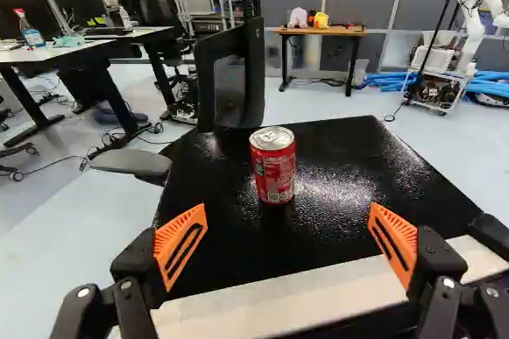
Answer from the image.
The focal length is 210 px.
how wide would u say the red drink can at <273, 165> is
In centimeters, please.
5.5
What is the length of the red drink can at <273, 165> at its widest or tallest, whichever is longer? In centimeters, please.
10.8
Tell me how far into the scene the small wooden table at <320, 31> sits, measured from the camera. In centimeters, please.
224.1
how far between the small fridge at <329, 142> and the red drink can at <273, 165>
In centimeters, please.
21.9
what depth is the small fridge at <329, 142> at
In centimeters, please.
44.2
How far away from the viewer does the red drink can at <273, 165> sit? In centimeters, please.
25.7
